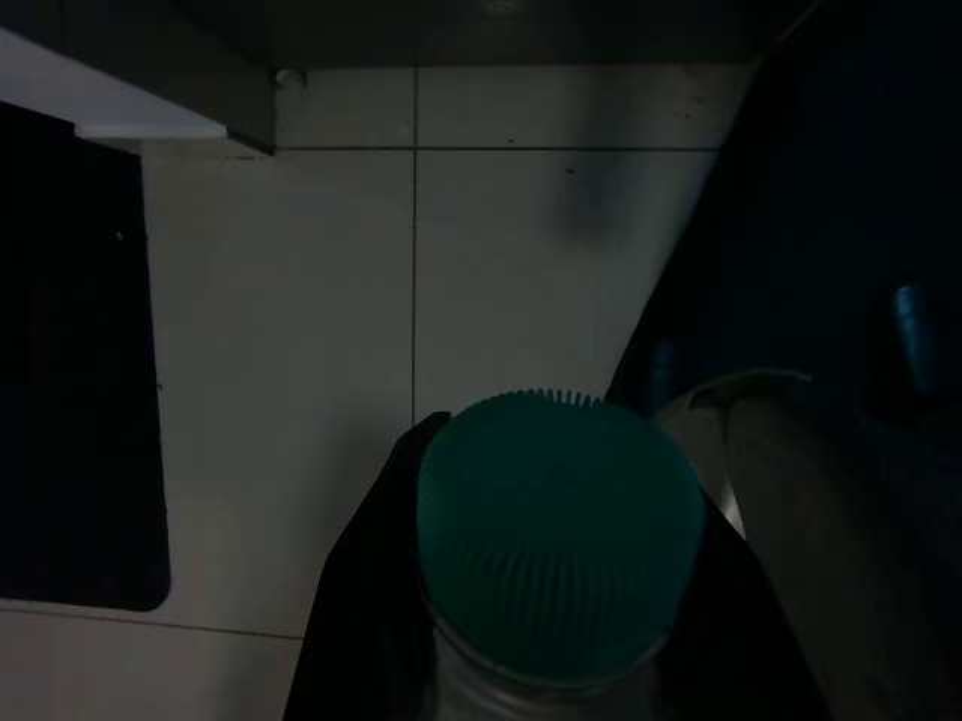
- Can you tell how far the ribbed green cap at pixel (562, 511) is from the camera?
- 65 mm from the camera.
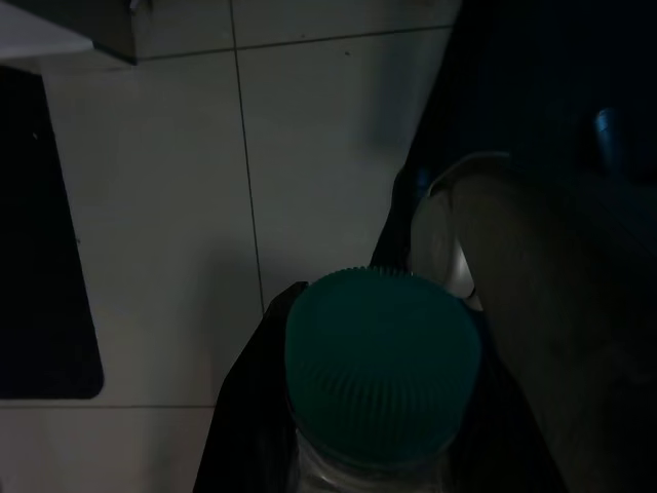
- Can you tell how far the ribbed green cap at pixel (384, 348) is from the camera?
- 65 mm from the camera.
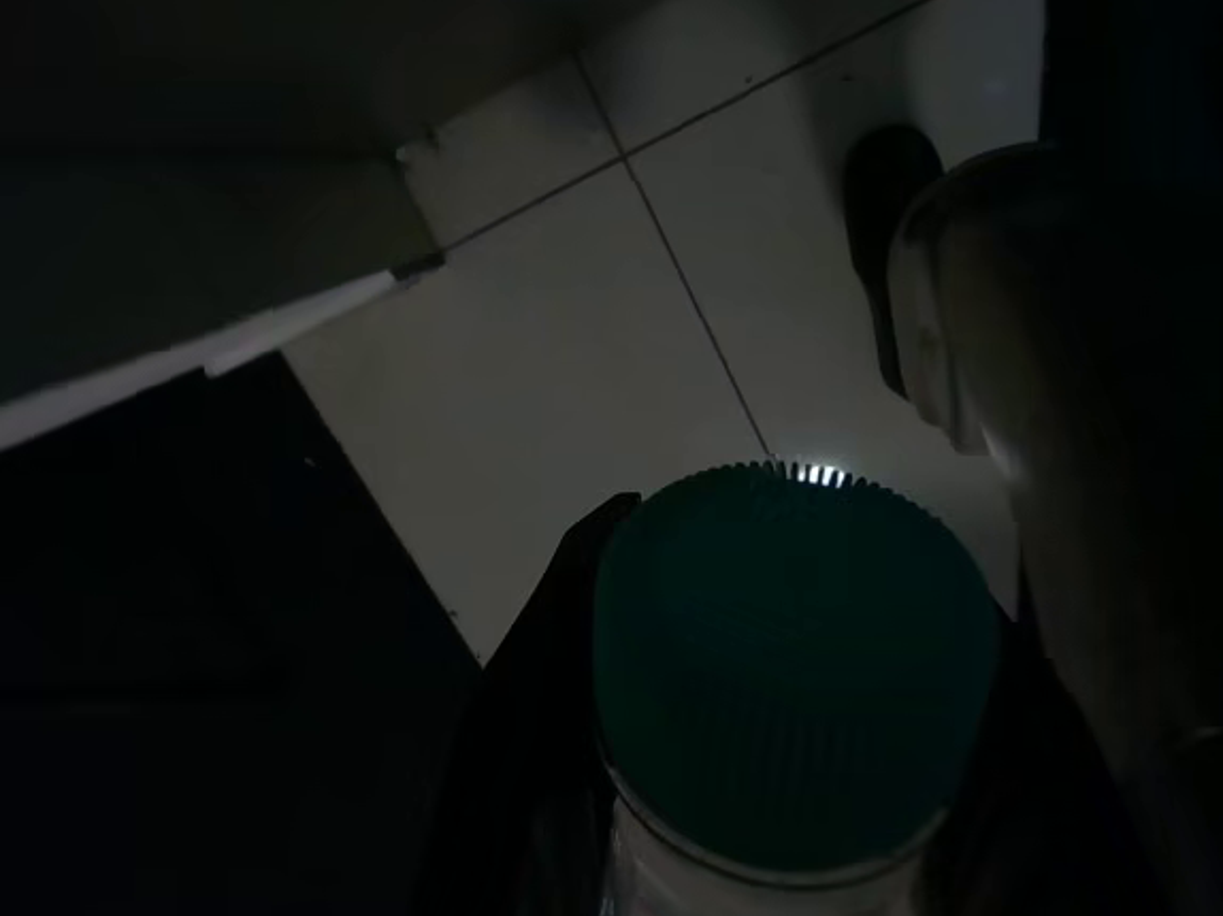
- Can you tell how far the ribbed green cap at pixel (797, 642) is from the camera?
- 67 mm from the camera.
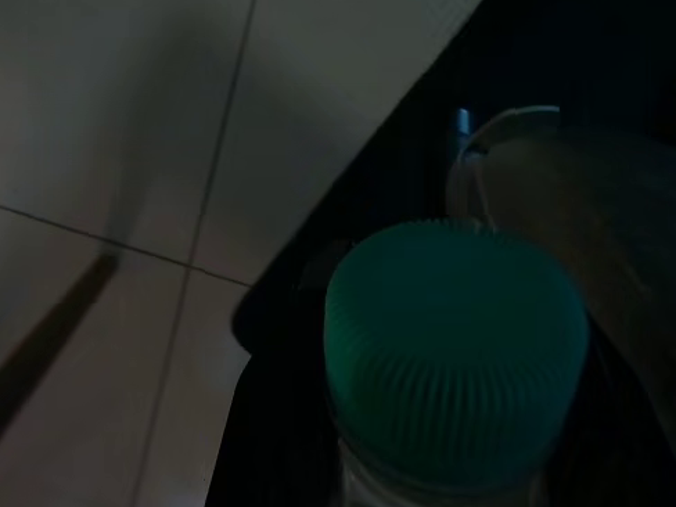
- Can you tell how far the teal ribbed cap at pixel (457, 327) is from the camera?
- 64 mm from the camera.
